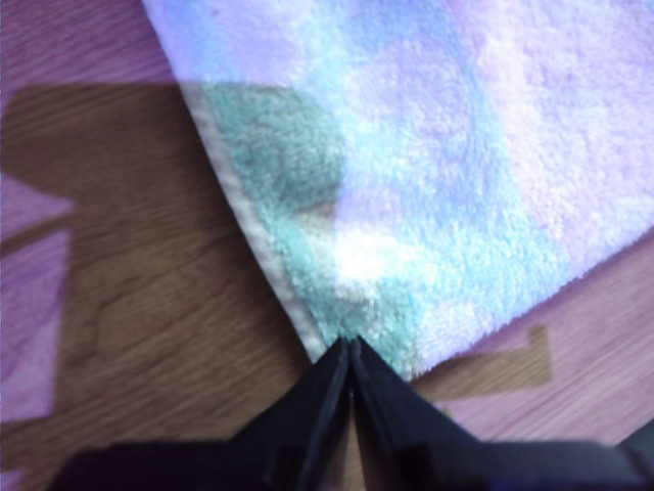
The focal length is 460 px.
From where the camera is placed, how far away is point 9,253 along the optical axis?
0.119m

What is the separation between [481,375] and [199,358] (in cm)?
8.7

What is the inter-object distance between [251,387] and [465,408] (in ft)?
0.220

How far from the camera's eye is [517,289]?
0.142m

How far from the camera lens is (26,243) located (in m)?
0.120

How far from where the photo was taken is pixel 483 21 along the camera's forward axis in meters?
0.145

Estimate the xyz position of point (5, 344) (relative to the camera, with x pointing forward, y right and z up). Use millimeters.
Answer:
(118, -84, -24)

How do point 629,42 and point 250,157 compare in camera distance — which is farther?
point 629,42

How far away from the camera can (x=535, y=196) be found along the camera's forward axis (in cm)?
14.7

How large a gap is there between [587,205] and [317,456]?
0.391ft

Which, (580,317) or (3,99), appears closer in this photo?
(3,99)

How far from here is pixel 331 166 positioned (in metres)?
0.133

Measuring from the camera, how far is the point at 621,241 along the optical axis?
0.149 metres

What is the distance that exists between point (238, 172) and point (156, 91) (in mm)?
32

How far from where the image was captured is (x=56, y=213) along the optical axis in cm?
12.2

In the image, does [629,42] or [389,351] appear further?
[629,42]

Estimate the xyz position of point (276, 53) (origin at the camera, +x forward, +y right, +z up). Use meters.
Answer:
(0.132, -0.016, 0.056)

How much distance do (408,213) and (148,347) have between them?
0.082 metres

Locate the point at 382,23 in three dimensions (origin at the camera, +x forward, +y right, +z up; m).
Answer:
(0.138, 0.014, 0.068)

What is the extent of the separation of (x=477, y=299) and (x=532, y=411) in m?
0.045

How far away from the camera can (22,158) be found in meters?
0.121
